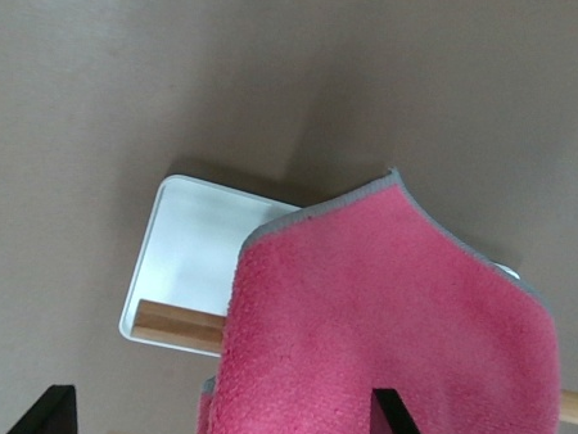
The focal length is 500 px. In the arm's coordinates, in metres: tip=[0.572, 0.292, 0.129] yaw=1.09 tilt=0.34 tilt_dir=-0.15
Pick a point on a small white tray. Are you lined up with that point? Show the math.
Small white tray: pixel (199, 224)
Going straight down, the gripper lands at: (222, 359)
Error right in the picture ≈ -0.007 m
Error up in the picture ≈ 0.004 m
Picture right, in the arm's axes = (cos(yaw), sin(yaw)) = (cos(1.09), sin(1.09)) = (0.462, 0.887)
Picture up, in the arm's axes = (-sin(yaw), cos(yaw)) = (-0.887, 0.462)
Move = error right × picture right + error up × picture up = -0.007 × (0.462, 0.887) + 0.004 × (-0.887, 0.462) = (-0.007, -0.004) m
New position = tip + move = (0.572, 0.292) + (-0.007, -0.004) = (0.565, 0.288) m
Distance to move = √((-0.007)² + (-0.004)²) = 0.008 m
Lined up (within 0.02 m)? 0.008 < 0.02, so yes
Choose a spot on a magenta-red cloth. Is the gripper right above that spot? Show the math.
Magenta-red cloth: pixel (360, 297)
Going straight down, the gripper lands at: (222, 359)
Error right in the picture ≈ 0.062 m
Error up in the picture ≈ 0.000 m
Picture right, in the arm's axes = (cos(yaw), sin(yaw)) = (cos(1.09), sin(1.09)) = (0.462, 0.887)
Picture up, in the arm's axes = (-sin(yaw), cos(yaw)) = (-0.887, 0.462)
Move = error right × picture right + error up × picture up = 0.062 × (0.462, 0.887) + 0.000 × (-0.887, 0.462) = (0.029, 0.055) m
New position = tip + move = (0.572, 0.292) + (0.029, 0.055) = (0.601, 0.347) m
Distance to move = √(0.029² + 0.055²) = 0.062 m
Lined up (within 0.02 m)? 0.062 ≥ 0.02, so no
